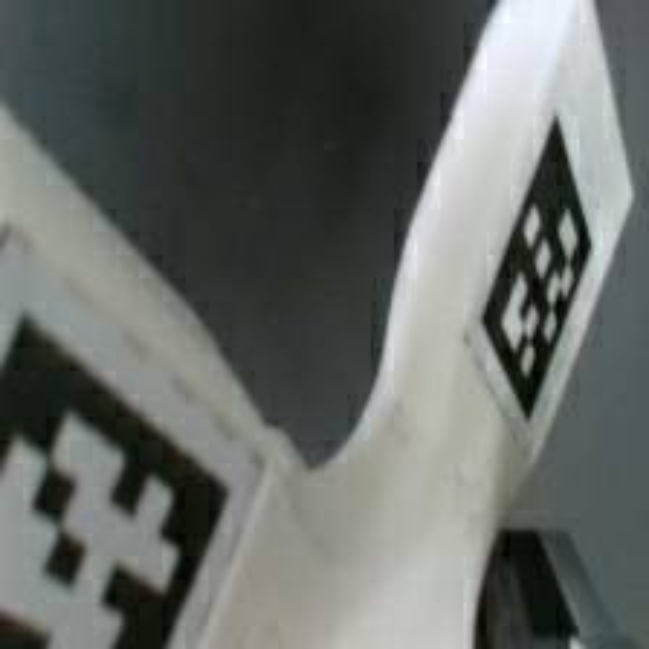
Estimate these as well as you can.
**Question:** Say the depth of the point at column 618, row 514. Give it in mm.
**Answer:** 156

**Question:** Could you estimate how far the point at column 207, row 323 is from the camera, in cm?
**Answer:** 13.8

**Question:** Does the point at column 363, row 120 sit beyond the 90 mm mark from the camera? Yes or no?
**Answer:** Yes.

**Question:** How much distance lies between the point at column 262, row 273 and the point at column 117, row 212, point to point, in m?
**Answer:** 0.042

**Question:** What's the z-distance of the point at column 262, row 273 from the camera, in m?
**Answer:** 0.136

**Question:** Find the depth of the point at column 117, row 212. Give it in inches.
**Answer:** 5.2

